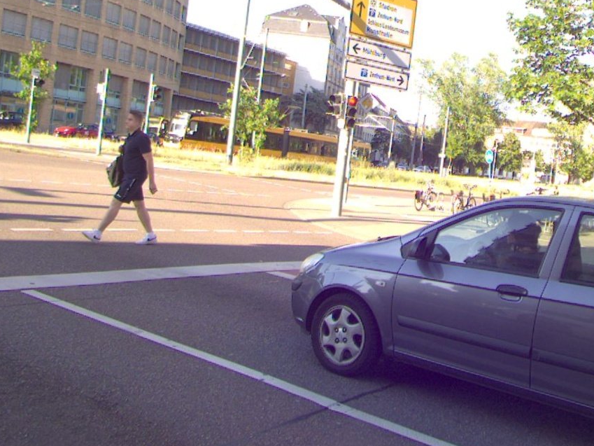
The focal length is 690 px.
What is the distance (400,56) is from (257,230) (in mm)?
7426

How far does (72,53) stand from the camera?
71.5m

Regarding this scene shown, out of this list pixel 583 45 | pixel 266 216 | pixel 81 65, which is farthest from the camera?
pixel 81 65

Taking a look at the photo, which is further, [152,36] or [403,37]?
[152,36]

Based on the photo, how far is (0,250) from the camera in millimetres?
8437

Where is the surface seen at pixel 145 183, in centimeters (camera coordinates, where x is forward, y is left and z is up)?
(963, 196, 52)

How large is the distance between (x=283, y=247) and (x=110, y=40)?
69559 millimetres

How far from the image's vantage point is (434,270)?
15.2 ft

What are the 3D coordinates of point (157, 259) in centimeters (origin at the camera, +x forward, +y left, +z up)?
(904, 167, -41)

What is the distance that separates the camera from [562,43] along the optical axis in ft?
81.0

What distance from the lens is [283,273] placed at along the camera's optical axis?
29.6ft

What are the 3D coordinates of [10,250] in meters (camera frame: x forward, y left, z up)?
(8.42, 3.13, -0.27)

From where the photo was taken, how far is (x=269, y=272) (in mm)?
9037

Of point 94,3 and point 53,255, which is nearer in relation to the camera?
point 53,255

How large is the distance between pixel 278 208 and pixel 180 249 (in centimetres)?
933

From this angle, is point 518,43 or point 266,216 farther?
point 518,43

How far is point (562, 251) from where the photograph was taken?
13.5 ft

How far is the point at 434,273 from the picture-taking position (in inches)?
182

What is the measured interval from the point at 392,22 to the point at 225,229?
26.6ft

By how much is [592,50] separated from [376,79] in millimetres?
12434

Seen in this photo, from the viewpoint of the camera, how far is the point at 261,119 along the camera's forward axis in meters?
44.0

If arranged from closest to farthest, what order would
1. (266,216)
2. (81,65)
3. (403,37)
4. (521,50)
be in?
(266,216), (403,37), (521,50), (81,65)

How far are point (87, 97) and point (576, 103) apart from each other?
59.9m
